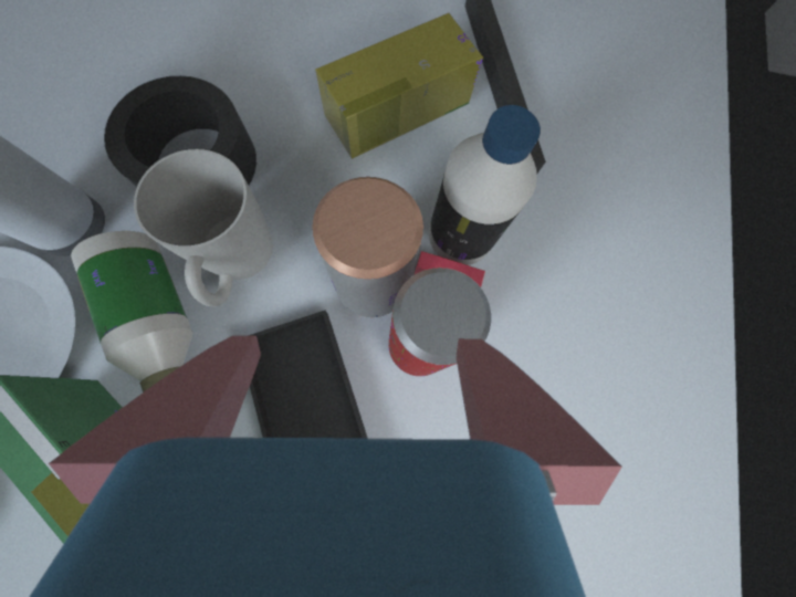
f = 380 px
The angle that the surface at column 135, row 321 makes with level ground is 17 degrees.
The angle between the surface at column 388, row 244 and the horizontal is 0 degrees.
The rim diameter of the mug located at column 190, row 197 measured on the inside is 7 centimetres.
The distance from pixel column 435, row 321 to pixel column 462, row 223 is 10 centimetres.
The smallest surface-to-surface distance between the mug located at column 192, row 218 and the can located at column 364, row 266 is 5 centimetres.
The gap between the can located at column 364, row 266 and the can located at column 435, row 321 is 1 centimetre.
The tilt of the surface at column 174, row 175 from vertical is 2 degrees.
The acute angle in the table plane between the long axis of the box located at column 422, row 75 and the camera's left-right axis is 30 degrees.
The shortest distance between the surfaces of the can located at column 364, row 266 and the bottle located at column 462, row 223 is 3 centimetres.
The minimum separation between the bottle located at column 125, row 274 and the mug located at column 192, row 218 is 2 centimetres.
